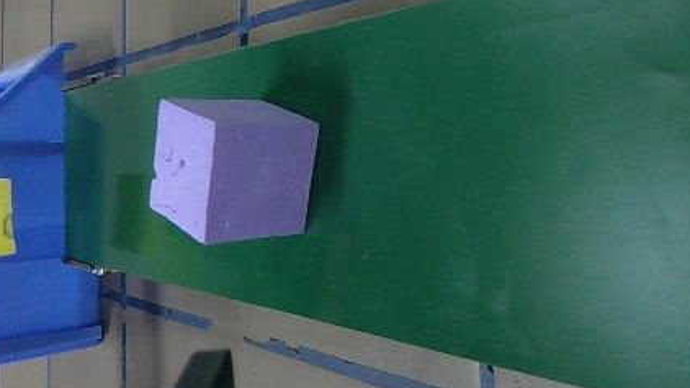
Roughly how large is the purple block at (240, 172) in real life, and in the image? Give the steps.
Actual size ≈ 8.7 cm
Edge pixels: (154, 164), (312, 180)
Size in pixels = √((312 − 154)² + (180 − 164)²) = 159 px
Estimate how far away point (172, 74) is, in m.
0.519
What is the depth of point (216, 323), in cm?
61.2
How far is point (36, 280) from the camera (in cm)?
74.9
